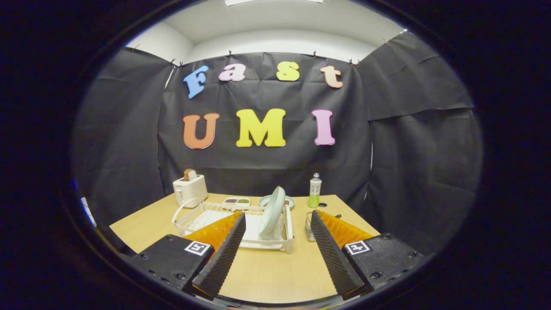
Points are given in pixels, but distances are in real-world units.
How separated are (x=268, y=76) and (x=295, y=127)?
0.537 m

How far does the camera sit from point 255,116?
932 mm

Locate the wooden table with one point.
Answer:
[275,271]

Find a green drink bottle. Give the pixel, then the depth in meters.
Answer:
(314, 191), 0.672 meters

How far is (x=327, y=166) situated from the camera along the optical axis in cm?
96.2

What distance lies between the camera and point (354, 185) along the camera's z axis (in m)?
0.945

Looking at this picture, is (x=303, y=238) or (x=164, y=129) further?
(x=164, y=129)

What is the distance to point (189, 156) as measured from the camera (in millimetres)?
891

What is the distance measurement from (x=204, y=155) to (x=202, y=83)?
0.703 m

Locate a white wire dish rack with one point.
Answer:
(202,214)

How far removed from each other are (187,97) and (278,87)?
756 mm

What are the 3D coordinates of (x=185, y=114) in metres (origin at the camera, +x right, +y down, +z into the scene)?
(-0.749, -0.402, 0.860)

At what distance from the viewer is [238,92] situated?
0.902 m

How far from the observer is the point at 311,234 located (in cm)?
38.8

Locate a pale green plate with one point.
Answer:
[273,211]

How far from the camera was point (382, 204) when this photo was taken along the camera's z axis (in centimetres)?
72.8

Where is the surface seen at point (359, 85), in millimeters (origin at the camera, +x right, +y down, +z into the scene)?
(718, -747, 921)

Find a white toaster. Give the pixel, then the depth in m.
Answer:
(190, 189), 0.570 m

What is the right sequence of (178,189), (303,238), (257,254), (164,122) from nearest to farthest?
(257,254) → (303,238) → (178,189) → (164,122)

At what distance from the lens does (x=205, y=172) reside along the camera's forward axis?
0.916 m

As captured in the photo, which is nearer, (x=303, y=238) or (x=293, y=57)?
(x=303, y=238)

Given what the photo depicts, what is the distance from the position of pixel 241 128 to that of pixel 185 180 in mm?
545

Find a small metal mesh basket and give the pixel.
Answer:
[308, 227]
